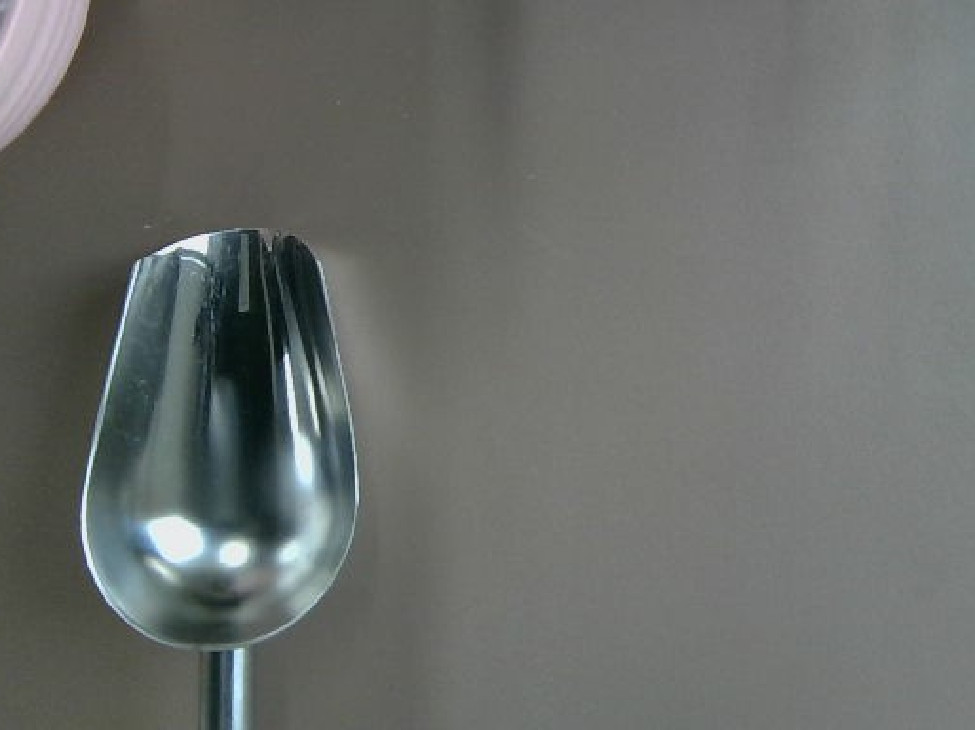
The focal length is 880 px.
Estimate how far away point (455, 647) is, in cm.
34.8
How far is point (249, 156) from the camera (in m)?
0.341
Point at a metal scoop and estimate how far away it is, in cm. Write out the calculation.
Position in the image: (223, 462)
Opposite edges: (195, 649), (265, 232)
Size in the image = √((265 - 195)² + (649 - 232)²) = 423 px
Physical size ≈ 14.9 cm
Distance = focal length × physical size / size in the image = 880 × 14.9 / 423 = 31.0 cm
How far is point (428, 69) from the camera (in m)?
0.340
